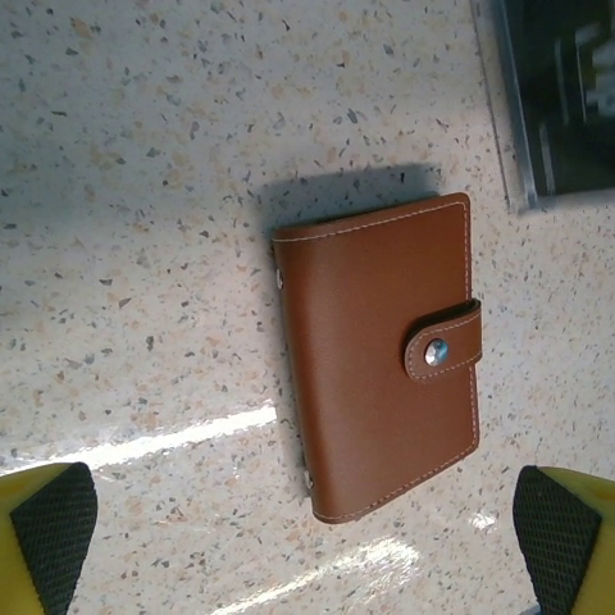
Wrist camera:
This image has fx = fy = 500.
To reach the brown leather card holder at pixel (381, 310), the hand has to go right.
For the fingertips to be even with the brown leather card holder at pixel (381, 310), the arm must advance 0.08 meters.
